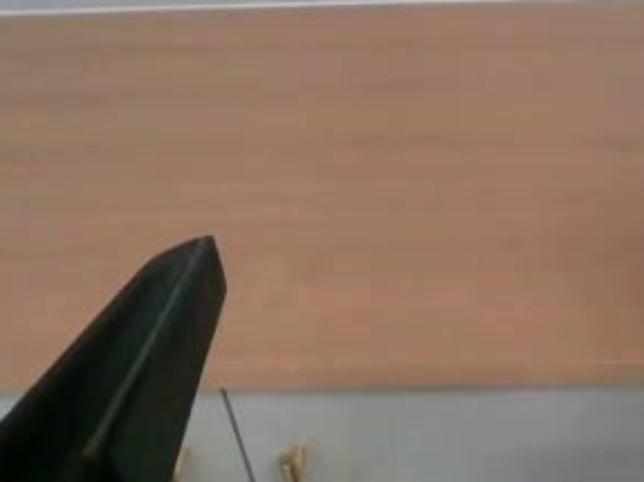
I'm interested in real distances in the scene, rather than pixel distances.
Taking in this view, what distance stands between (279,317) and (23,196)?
260mm

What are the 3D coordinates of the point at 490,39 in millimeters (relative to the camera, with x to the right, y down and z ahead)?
(185, -220, 785)

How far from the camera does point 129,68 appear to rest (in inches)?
30.94

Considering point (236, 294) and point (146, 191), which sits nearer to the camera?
point (236, 294)

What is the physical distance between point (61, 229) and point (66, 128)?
167 millimetres

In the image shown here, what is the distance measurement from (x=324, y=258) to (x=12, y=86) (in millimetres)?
447

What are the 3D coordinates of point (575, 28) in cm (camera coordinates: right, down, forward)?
(28.7, -24.2, 79.9)

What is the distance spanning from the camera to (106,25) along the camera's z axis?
89.7 centimetres

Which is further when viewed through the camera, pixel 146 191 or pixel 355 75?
pixel 355 75

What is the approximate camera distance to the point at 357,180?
1.854 ft

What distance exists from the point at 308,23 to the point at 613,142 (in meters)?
0.415

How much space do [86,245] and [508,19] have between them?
54.8cm

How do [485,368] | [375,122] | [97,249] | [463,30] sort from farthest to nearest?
1. [463,30]
2. [375,122]
3. [97,249]
4. [485,368]

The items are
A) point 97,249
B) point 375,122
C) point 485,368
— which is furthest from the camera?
point 375,122

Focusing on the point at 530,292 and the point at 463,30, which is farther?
the point at 463,30

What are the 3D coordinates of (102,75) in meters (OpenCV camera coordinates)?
(-0.215, -0.165, 0.779)

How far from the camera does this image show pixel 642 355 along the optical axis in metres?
0.384

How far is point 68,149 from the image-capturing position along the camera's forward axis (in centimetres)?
65.1

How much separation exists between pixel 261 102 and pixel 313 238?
0.767 feet

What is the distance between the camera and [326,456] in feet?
1.528

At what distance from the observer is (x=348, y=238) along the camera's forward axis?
50.2 centimetres

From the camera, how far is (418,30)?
823 millimetres

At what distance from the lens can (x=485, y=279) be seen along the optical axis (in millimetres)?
451
